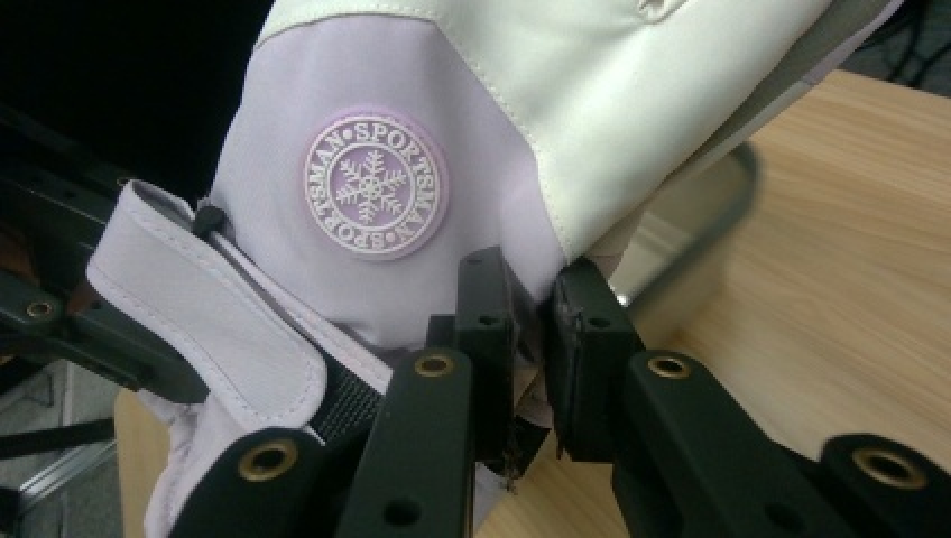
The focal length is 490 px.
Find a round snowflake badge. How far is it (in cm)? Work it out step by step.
Pixel: (375, 184)
Edges: (375, 115), (375, 256)
Span in pixels = 256 − 115 = 141 px
True span ≈ 2.7 cm
Distance = focal length × true span / span in pixels = 490 × 2.7 / 141 = 9.4 cm
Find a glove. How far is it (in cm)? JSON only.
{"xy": [454, 128], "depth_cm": 9.4}
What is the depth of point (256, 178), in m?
0.101
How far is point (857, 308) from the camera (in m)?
0.259
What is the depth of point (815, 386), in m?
0.243
